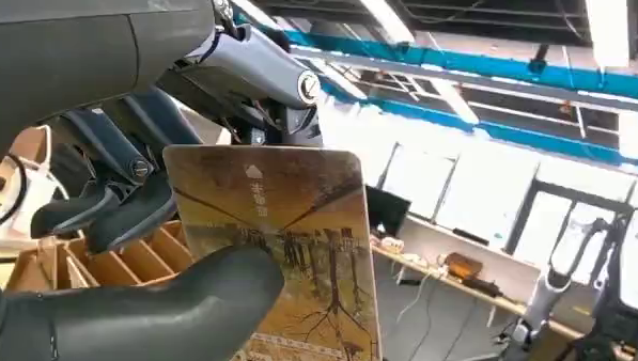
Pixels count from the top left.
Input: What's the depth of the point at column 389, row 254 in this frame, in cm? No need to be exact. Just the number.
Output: 263
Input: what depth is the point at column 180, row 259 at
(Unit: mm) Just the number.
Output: 367
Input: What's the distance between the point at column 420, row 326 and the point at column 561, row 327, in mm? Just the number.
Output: 756
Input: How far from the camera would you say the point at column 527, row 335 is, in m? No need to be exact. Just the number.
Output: 1.87
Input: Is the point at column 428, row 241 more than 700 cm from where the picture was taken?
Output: no
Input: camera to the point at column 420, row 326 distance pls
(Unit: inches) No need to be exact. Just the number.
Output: 101
